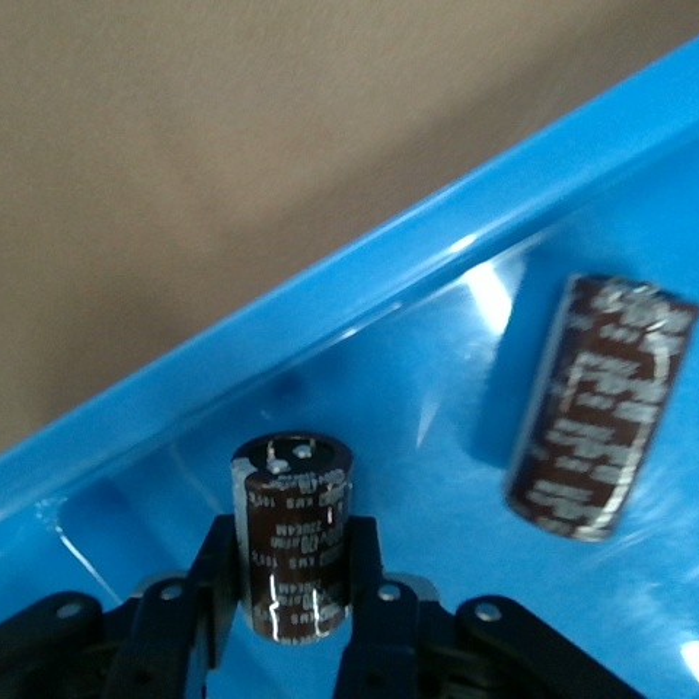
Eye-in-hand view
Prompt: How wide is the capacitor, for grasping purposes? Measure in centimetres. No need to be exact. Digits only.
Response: 3

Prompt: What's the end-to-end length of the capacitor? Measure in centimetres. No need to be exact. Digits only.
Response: 5

